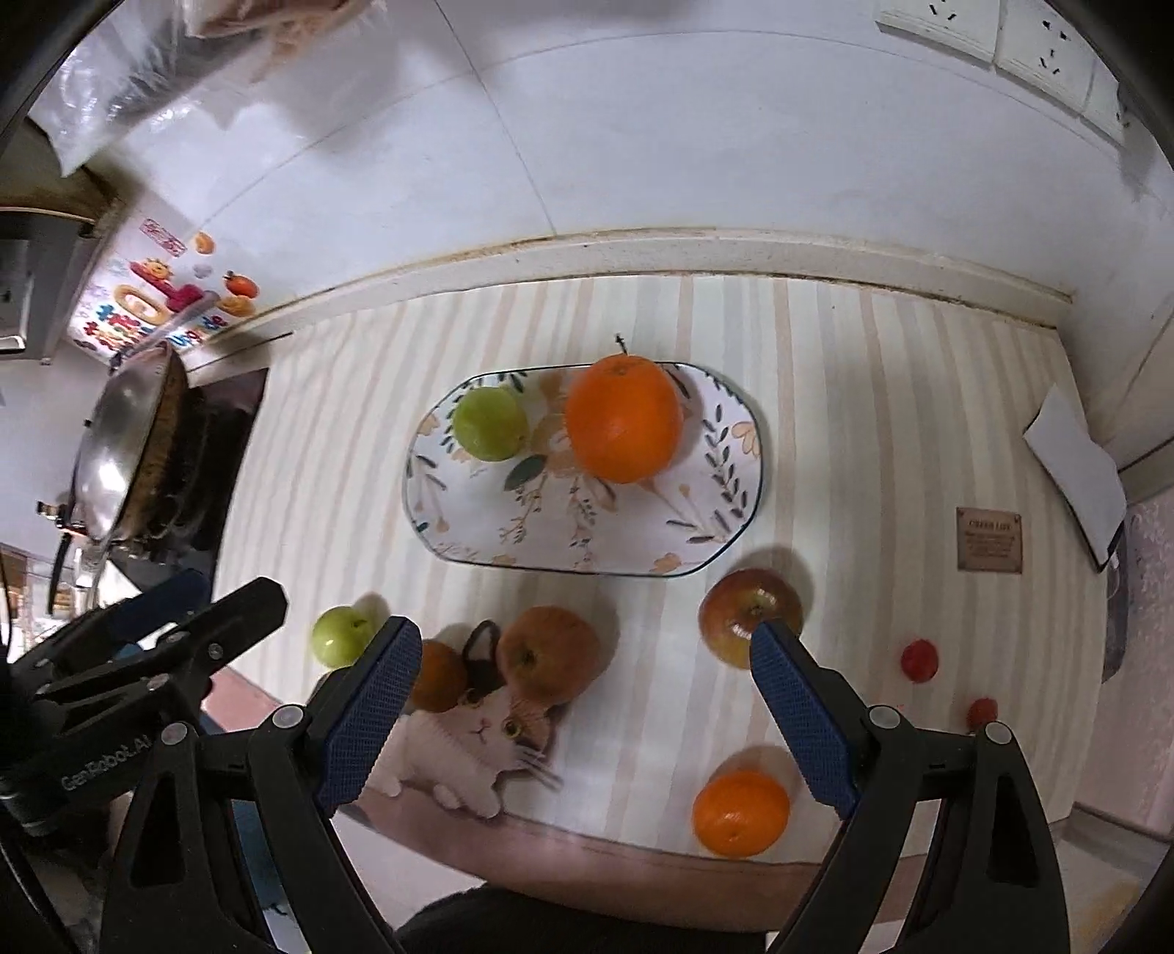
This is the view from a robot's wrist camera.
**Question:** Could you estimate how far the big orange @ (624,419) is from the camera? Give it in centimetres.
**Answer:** Its depth is about 26.5 centimetres.

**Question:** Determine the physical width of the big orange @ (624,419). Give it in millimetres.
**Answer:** Maybe 72 millimetres.

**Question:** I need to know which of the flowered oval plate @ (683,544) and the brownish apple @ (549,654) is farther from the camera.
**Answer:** the flowered oval plate

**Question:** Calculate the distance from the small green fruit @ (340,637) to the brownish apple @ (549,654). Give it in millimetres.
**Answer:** Estimated: 185 millimetres.

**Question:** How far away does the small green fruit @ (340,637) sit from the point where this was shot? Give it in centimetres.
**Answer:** I'd estimate 31.3 centimetres.

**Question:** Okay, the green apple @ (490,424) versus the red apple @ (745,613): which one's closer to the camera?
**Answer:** It looks like the red apple is nearer.

